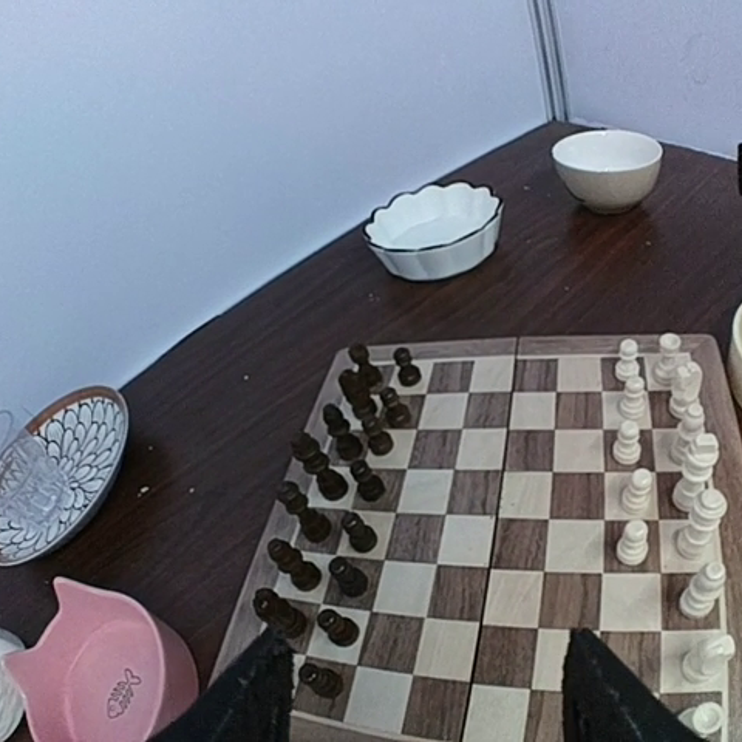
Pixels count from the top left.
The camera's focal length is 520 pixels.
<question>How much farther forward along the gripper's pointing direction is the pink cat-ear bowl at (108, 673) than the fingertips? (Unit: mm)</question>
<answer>Along the tool axis, the pink cat-ear bowl at (108, 673) sits beyond the tool tip by 100mm.</answer>
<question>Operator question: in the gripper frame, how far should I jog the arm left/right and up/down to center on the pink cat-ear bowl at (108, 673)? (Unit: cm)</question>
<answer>Aligning the claw with the pink cat-ear bowl at (108, 673) in the tool frame takes 21.3cm to the left and 19.8cm down.</answer>
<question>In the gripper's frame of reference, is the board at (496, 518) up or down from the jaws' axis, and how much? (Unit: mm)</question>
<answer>The gripper's vertical error to the board at (496, 518), expressed in its own frame, is 93mm down.</answer>
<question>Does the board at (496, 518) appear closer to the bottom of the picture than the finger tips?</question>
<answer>No.</answer>
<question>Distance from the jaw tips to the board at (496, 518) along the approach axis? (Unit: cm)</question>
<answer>Counting only the direction the gripper points, the board at (496, 518) is ahead of the jaw tips by 16.0cm.</answer>
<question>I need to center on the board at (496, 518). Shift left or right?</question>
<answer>To center on the board at (496, 518), the arm must translate right.</answer>
